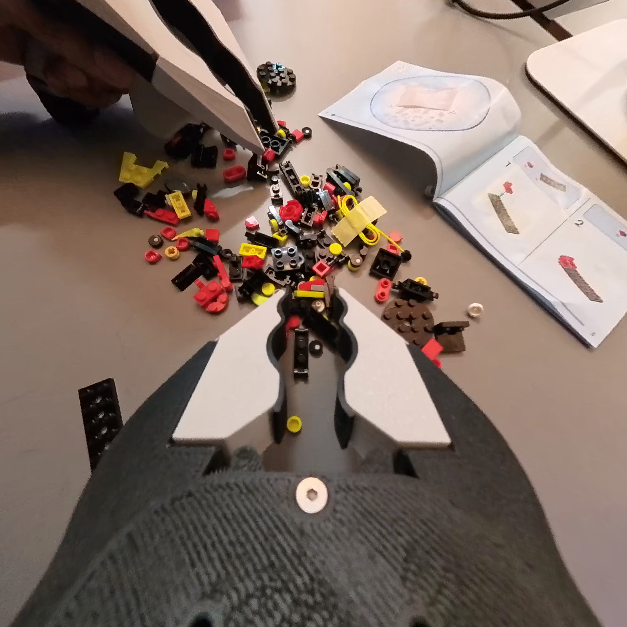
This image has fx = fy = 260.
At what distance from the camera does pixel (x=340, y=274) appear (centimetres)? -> I'd say 16.9cm.
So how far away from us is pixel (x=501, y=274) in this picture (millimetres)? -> Close to 175mm.
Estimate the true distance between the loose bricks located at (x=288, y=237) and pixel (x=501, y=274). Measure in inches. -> Around 5.7in.
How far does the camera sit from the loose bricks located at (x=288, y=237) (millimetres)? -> 175mm.
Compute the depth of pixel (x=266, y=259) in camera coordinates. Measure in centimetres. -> 16.9cm, roughly.
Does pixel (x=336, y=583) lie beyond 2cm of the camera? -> Yep.
